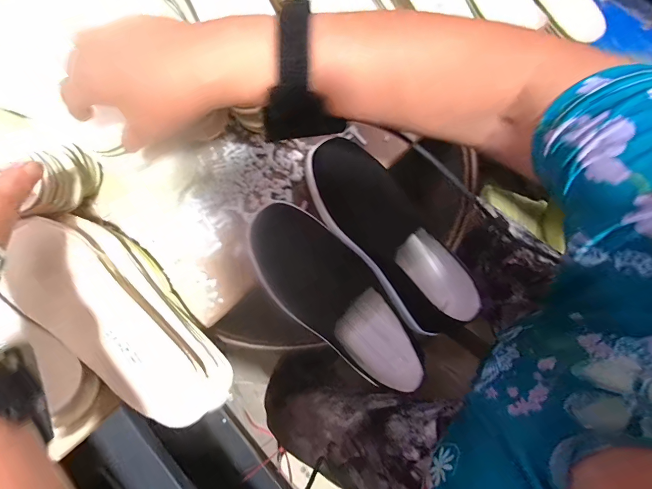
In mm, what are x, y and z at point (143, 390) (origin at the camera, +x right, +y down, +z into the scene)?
(-168, 134, 304)

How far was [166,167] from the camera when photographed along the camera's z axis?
41.6cm

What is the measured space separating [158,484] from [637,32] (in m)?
1.074

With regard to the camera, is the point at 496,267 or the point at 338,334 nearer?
the point at 338,334

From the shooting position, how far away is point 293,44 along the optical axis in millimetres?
212

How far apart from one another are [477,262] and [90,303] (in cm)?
51.0

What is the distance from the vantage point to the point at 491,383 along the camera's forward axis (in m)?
0.309

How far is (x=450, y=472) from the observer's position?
279 mm

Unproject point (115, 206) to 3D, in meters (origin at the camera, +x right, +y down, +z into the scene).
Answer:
(-0.260, -0.047, 0.408)

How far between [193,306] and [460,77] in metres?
0.351

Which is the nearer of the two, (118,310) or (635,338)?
(635,338)

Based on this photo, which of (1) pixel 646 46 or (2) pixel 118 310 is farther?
(1) pixel 646 46

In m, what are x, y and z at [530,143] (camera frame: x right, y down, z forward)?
(0.126, -0.062, 0.204)

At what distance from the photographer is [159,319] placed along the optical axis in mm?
334

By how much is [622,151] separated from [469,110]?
86 mm

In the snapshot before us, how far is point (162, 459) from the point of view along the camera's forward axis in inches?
21.75

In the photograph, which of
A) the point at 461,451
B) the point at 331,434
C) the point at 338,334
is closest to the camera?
the point at 461,451

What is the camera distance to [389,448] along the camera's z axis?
44.4cm

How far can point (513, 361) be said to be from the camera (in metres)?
0.292

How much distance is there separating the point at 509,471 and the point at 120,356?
333 mm

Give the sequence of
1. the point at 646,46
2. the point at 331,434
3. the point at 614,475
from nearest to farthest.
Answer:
1. the point at 614,475
2. the point at 331,434
3. the point at 646,46

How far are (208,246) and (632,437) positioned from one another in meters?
0.398

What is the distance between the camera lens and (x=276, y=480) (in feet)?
2.848
